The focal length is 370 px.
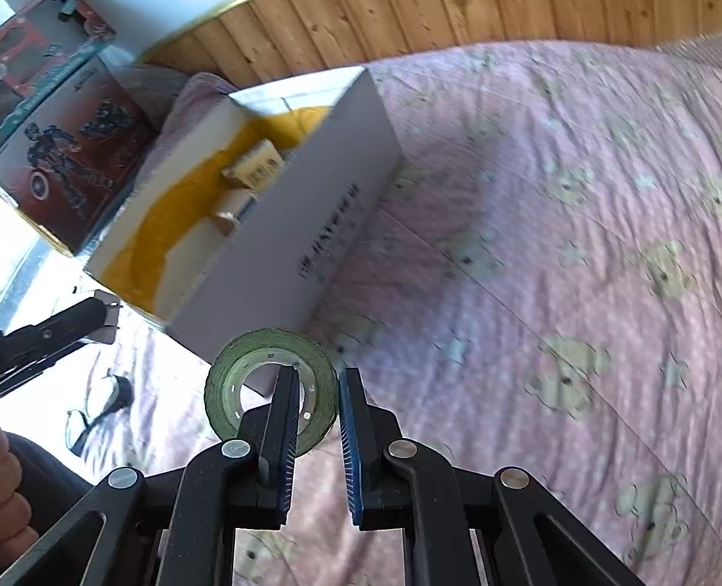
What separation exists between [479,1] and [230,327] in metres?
0.606

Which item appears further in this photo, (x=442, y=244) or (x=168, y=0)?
(x=168, y=0)

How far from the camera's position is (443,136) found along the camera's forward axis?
40.7 centimetres

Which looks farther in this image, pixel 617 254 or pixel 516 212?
pixel 516 212

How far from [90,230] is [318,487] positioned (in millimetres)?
837

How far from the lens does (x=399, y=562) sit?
0.624ft

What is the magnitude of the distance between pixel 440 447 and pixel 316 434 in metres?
0.141

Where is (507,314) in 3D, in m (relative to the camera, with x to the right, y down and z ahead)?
(0.111, 0.017, 0.264)

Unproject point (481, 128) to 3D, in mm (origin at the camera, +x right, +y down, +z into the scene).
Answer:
(147, -192, 390)

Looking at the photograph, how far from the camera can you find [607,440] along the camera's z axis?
0.612 ft

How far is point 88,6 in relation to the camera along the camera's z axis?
55.3 centimetres

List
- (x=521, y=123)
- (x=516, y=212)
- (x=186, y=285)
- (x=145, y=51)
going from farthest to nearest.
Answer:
(x=145, y=51)
(x=186, y=285)
(x=521, y=123)
(x=516, y=212)

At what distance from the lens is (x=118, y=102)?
2.405 ft

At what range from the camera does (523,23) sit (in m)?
0.442

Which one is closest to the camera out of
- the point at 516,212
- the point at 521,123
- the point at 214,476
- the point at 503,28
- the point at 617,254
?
the point at 214,476

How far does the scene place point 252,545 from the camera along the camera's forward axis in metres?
0.223

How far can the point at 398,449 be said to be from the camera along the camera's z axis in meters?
0.082

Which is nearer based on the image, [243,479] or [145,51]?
[243,479]

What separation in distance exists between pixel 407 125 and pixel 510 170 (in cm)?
16.8

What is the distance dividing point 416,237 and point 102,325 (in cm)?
26.7

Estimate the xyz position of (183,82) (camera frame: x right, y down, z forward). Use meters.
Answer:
(-0.434, -0.533, 0.739)

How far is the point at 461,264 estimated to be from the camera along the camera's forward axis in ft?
0.997

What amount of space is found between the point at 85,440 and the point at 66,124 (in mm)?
750
